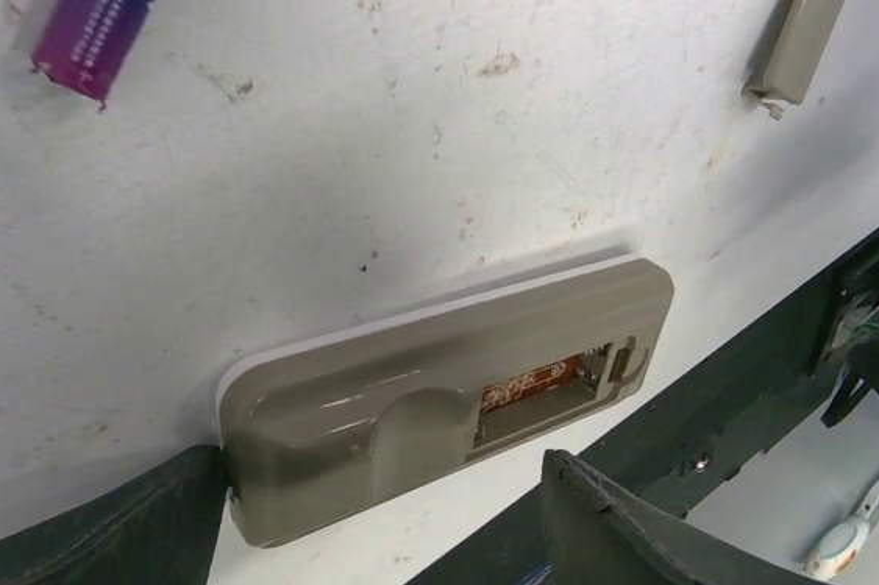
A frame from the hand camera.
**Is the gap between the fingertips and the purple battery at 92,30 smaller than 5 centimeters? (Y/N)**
N

